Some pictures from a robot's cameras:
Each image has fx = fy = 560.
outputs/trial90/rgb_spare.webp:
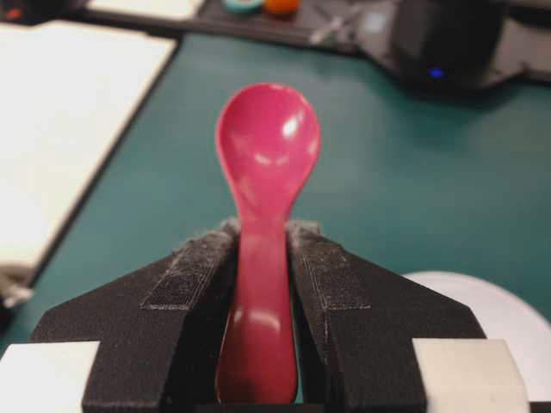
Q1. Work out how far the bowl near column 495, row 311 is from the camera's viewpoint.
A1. ~39.2 cm

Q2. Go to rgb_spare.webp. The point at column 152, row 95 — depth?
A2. ~63.3 cm

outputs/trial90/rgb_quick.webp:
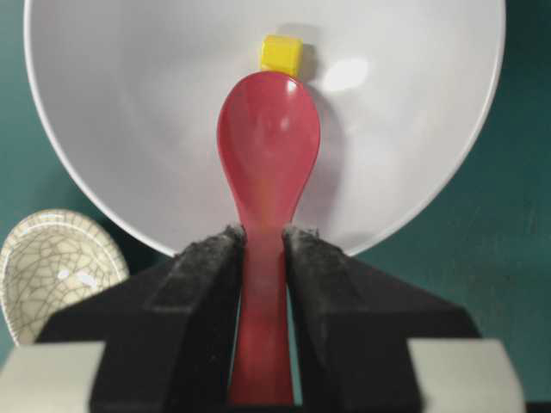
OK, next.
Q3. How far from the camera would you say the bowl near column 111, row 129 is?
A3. ~20.1 cm

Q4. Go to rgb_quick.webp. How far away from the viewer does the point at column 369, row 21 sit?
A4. ~20.9 cm

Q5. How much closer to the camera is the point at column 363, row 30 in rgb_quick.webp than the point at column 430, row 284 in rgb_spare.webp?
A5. 18.1 cm

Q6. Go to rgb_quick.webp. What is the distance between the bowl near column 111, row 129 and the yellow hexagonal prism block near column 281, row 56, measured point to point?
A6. ~6.8 cm

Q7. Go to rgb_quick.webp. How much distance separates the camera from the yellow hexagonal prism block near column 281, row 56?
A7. ~20.8 cm

